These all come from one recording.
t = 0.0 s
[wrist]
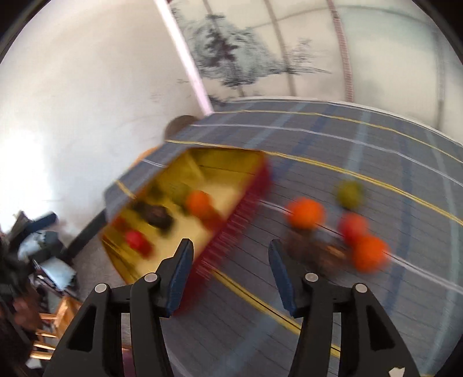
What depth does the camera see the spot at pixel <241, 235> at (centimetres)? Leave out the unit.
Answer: 21.2
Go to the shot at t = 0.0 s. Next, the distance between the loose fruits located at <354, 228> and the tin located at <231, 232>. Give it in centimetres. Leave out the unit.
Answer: 13.0
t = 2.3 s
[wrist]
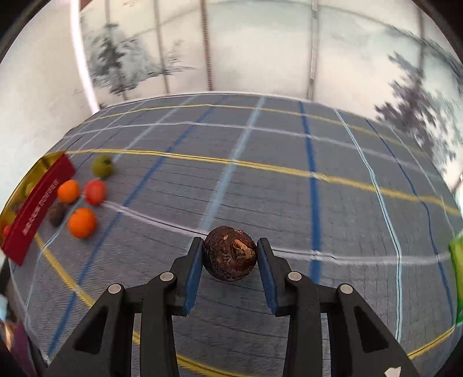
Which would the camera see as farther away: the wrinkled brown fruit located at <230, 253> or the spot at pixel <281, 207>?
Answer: spot at pixel <281, 207>
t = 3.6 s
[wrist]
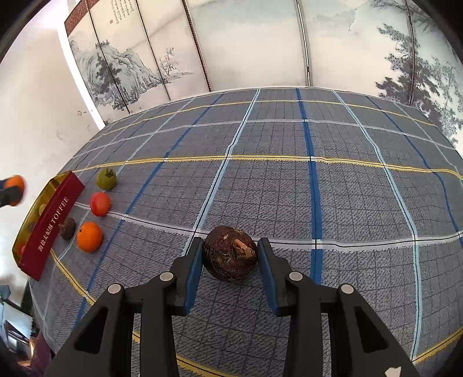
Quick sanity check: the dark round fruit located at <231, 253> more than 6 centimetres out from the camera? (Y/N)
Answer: Y.
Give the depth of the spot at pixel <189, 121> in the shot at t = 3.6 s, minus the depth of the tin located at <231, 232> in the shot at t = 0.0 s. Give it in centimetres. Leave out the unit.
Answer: 15.6
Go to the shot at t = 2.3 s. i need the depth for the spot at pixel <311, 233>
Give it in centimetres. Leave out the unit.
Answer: 15.4
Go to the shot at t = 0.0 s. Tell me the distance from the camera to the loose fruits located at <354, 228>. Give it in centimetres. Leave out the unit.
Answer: 14.1
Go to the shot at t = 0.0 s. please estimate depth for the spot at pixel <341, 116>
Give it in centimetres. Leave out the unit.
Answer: 35.9
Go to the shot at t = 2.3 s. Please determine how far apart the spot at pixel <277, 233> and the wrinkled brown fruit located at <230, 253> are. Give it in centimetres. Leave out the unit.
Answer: 6.6
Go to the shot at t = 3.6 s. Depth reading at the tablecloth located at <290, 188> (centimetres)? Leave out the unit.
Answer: 16.9
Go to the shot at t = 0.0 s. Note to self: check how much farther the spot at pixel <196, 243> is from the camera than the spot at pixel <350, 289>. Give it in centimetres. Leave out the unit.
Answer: 16.3
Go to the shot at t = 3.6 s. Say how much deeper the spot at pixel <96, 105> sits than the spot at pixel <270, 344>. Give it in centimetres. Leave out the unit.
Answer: 119.6
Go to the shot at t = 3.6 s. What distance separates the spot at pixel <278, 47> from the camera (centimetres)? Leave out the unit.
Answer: 54.6
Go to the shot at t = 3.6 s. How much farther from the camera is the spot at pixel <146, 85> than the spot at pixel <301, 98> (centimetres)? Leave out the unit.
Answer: 72.0
